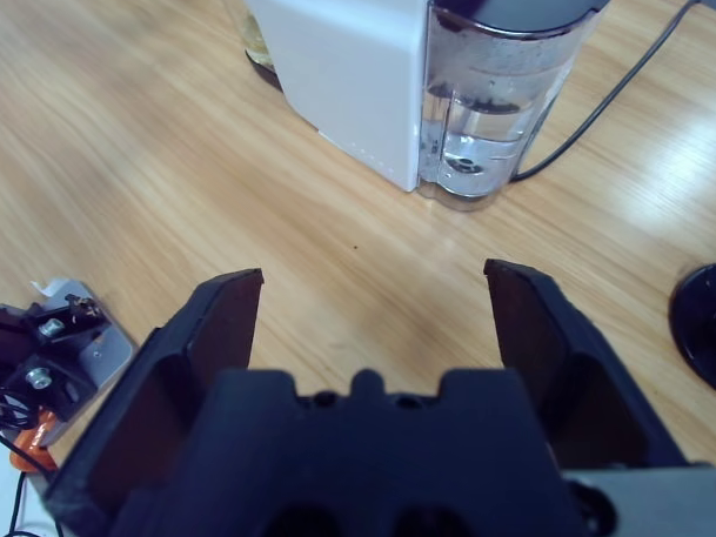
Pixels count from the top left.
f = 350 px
> Need to know if the white coffee machine at 339,60 is further from the camera than the spot at 106,329.
no
> how far behind the spot at 459,341, depth-wise, is the spot at 113,300?
51 millimeters
> Need depth of the spot at 252,55 from the camera.
393 millimeters
